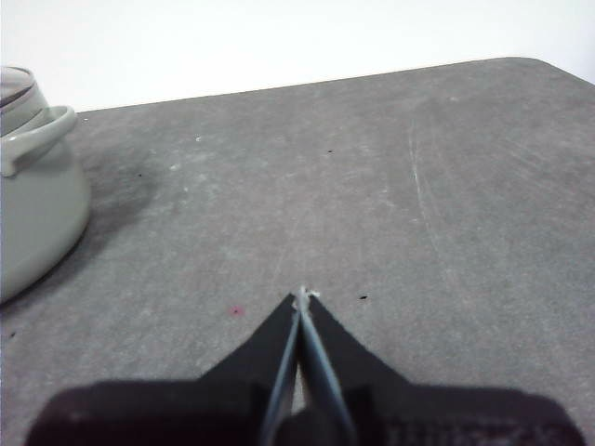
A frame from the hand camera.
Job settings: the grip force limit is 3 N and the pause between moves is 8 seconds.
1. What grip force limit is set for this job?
The grip force limit is 3 N.
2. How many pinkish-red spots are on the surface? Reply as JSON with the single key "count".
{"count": 1}
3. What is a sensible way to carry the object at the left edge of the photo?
Keep it upright and well supported
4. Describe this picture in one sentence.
A pale grey-green, rounded pot-like container is partly visible at the left of a mostly bare, dark grey surface, with a dark gripper at the bottom of the view.
5. Find how much deeper pixel (73, 286) is than pixel (570, 350) in this image. Reply in plain English.
Roughly 0.094 m.
